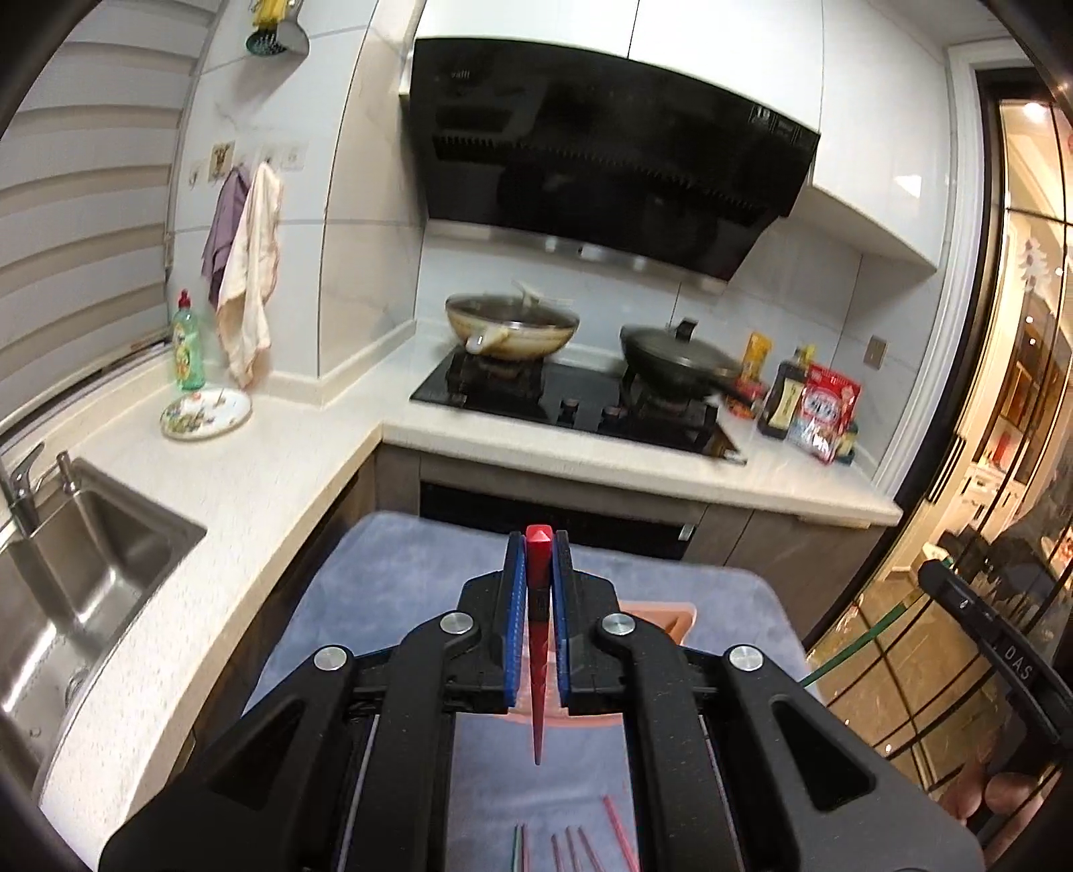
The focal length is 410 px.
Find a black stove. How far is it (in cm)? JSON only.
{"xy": [542, 392], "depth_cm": 99.1}
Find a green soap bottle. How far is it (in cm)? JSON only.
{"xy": [184, 373], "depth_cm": 65.3}
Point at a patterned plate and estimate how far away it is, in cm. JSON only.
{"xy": [206, 413], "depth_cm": 60.6}
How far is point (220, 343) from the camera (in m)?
0.638
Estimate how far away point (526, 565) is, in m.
0.112
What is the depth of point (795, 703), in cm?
5.1
